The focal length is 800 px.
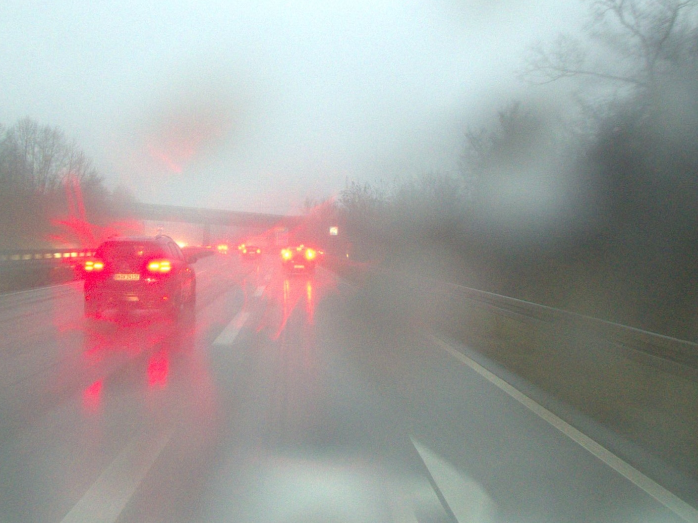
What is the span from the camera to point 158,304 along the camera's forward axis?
14.4m

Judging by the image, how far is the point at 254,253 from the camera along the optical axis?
69.7 m

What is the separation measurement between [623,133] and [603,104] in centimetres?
84

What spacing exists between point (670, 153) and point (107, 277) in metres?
14.1

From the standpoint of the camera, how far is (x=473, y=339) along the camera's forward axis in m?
13.0

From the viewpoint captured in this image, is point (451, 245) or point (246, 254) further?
point (246, 254)

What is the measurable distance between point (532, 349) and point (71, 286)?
8.04 meters

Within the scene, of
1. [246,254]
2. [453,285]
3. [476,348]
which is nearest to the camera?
[476,348]

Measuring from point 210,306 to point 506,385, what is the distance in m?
6.91

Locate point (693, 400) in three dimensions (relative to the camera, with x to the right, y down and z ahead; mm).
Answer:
(3251, 1257, 7696)

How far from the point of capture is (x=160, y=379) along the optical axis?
14.4 meters

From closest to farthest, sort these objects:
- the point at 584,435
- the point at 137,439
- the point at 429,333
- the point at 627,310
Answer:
the point at 137,439
the point at 584,435
the point at 429,333
the point at 627,310

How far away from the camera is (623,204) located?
19.6 m

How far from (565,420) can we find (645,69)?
44.3ft

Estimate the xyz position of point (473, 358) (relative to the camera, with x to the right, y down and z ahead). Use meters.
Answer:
(1.69, 1.27, 11.04)

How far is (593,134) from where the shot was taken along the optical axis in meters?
20.0

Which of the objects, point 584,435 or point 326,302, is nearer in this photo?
point 584,435

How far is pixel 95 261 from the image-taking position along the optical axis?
14158mm

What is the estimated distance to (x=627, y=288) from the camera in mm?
24133

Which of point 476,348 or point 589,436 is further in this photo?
point 476,348

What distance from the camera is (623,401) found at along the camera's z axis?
7.93 m

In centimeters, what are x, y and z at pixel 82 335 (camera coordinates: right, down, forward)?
(-472, 124, 1405)

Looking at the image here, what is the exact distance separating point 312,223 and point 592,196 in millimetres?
43982
